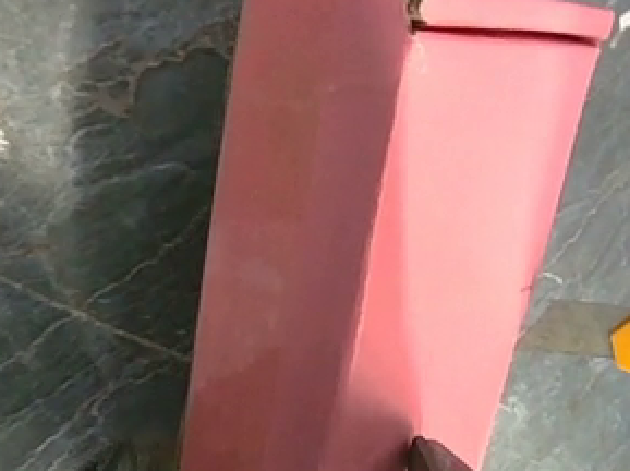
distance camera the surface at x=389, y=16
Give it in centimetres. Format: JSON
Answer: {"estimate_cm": 10.4}
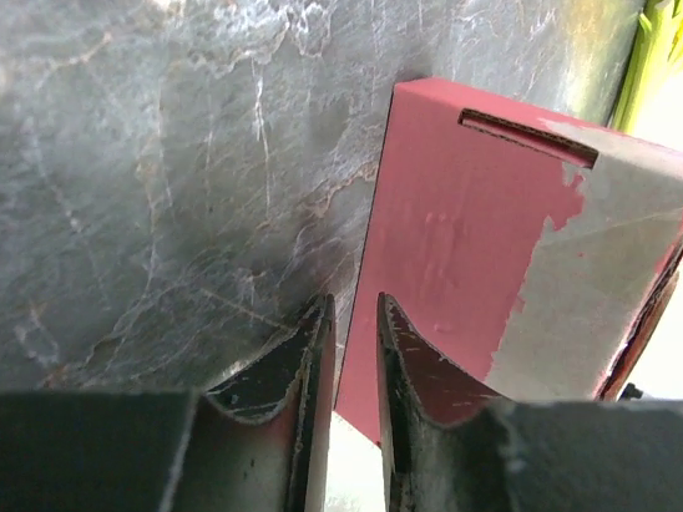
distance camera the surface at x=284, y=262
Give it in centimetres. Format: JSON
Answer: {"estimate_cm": 12.5}
